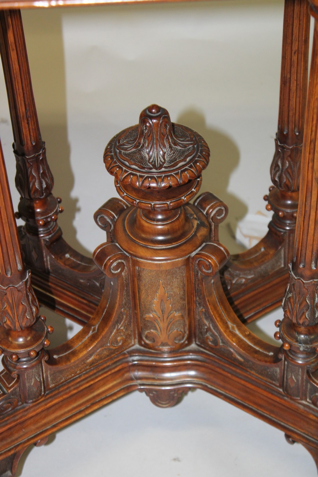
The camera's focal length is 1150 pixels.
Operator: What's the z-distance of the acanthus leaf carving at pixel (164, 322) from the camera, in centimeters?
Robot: 167.0
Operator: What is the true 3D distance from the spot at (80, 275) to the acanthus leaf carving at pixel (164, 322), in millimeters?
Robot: 229
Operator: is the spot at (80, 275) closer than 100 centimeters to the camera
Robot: No.
